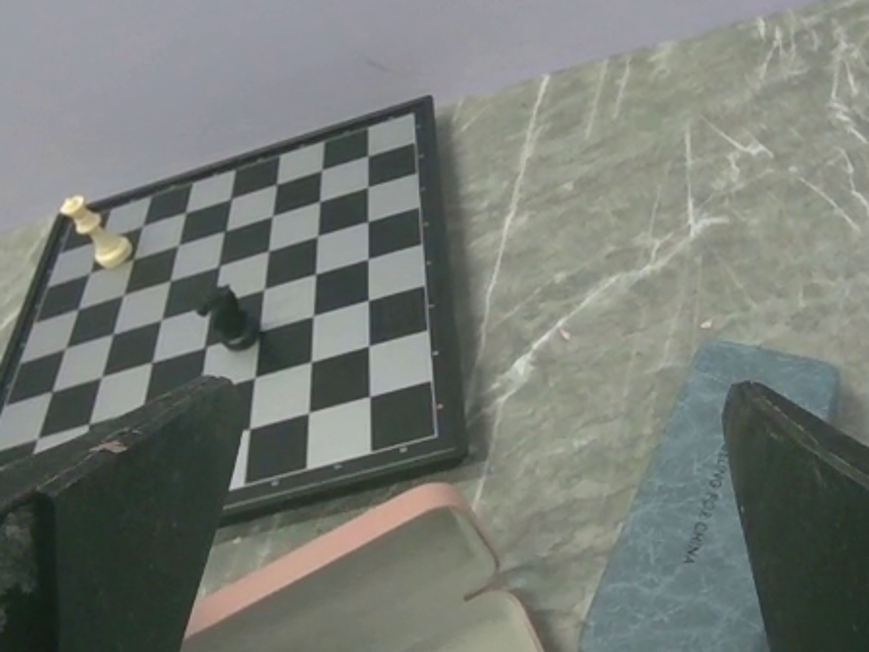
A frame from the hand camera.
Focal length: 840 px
Is the grey-blue case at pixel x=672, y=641 to the gripper's left or to its right? Answer in a sentence. That's right.
how far the chessboard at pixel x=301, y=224 from gripper fingers
A rough figure will do. Tell me briefly. About 45 cm.
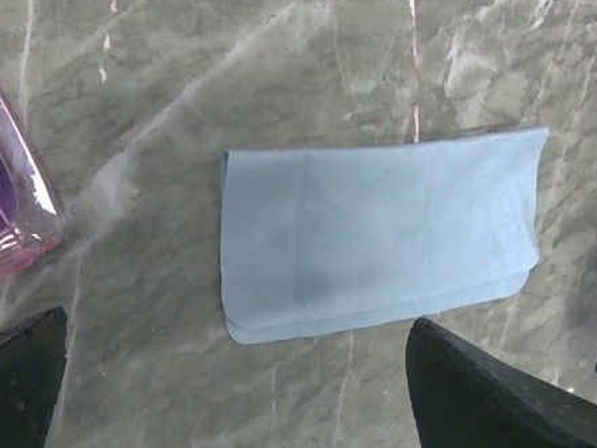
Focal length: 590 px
Is the light-blue cloth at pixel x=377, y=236 to the gripper's left or to its right? Answer in a sentence. That's right.
